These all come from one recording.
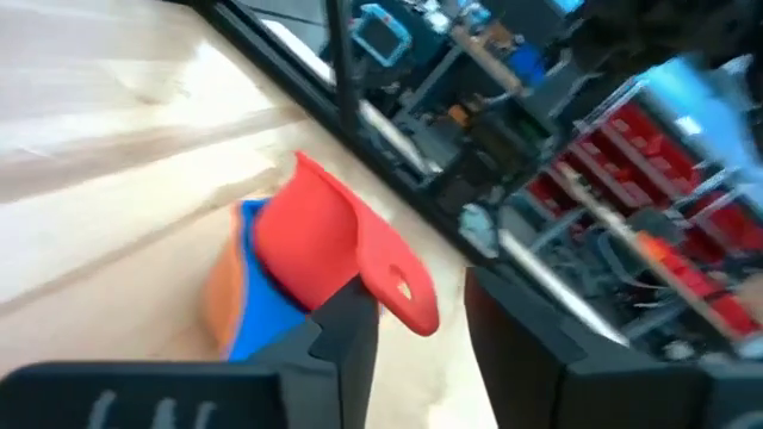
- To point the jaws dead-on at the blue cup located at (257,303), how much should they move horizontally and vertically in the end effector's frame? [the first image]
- Depth aside, aligning with the blue cup located at (257,303) needs a move of 5.8 cm left and 2.7 cm down.
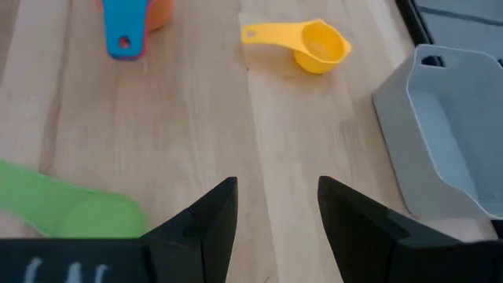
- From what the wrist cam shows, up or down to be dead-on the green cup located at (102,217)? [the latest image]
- Seen from the hand camera, aiming at the green cup located at (102,217) calls for a shift down.
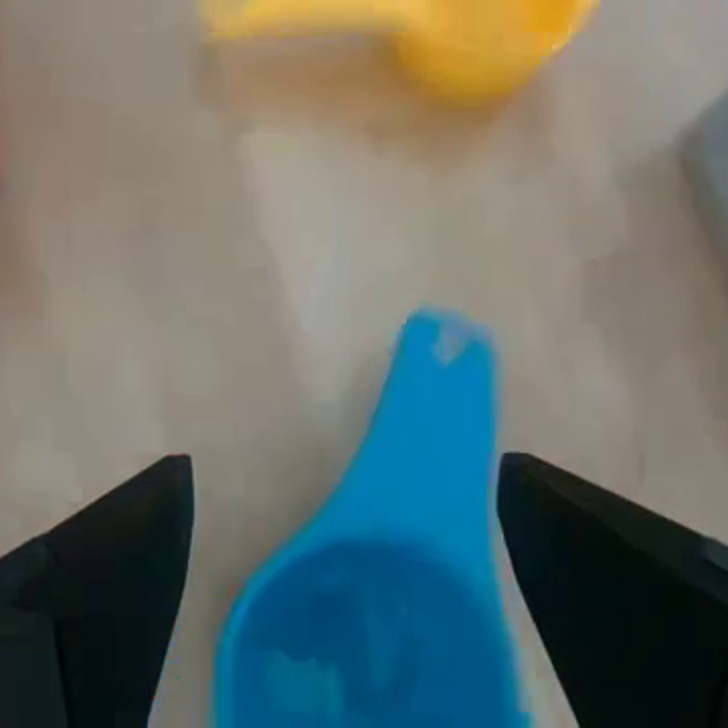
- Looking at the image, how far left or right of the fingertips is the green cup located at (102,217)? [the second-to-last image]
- Taken left-right from the claw, the green cup located at (102,217) is located 12.0 cm left.
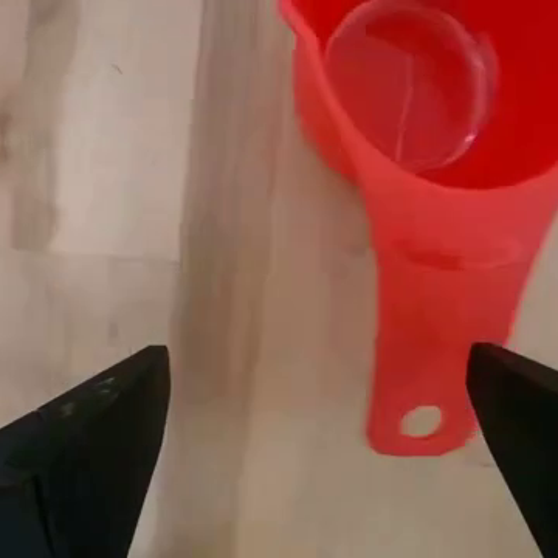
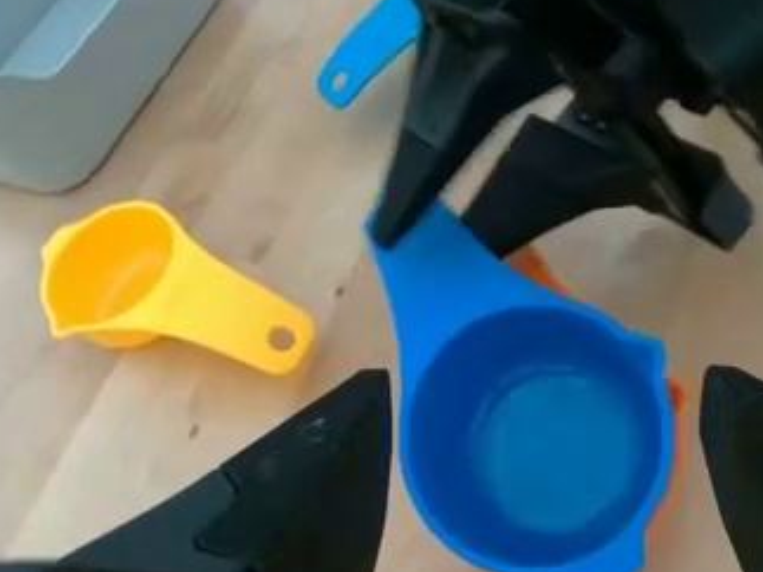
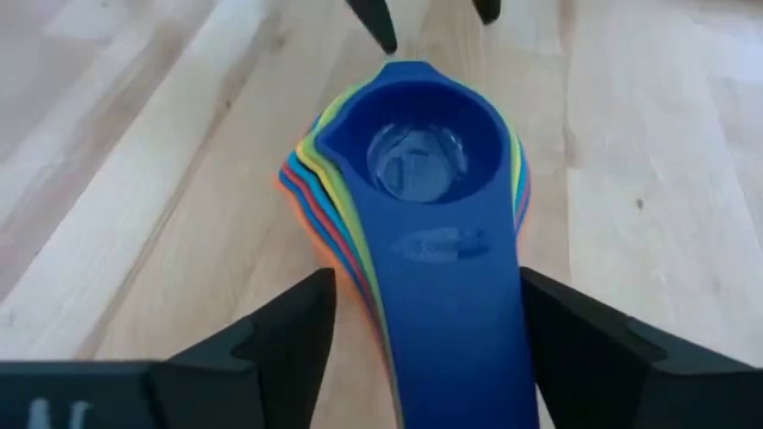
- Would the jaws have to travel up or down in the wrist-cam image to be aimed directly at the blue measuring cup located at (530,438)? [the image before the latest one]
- Pointing the TCP at the blue measuring cup located at (530,438) means moving it in the image down.
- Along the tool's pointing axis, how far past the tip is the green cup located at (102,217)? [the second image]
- In the gripper's forward direction, the gap from the tips to the green cup located at (102,217) measures 5.7 cm.
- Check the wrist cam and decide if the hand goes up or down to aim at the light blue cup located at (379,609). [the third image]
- Judging by the wrist camera, the tool tip reaches alignment with the light blue cup located at (379,609) by moving down.
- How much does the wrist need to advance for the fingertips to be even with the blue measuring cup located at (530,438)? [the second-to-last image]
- The remaining forward travel before the fingers are even with the blue measuring cup located at (530,438) is 12.1 cm.
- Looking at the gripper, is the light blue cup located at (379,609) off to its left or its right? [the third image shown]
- Relative to the gripper, the light blue cup located at (379,609) is on the right.
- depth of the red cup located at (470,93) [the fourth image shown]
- Relative to the camera, the red cup located at (470,93) sits at a depth of 12.6 cm.
